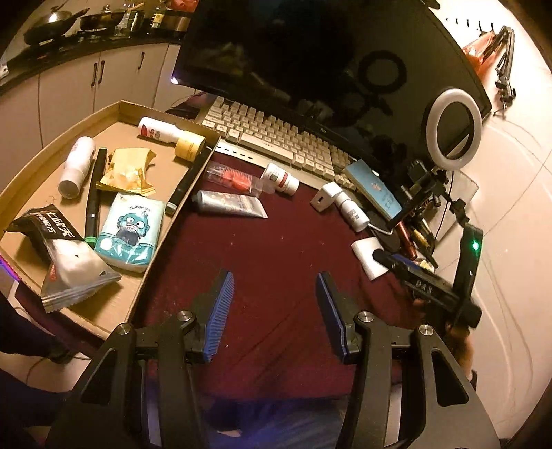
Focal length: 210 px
1. Given the point at (167, 129) and the point at (141, 200), return the one closer to the camera.
the point at (141, 200)
2. quick q: the cardboard tray at (114, 304) under 0.06 m from the cam? True or false?
false
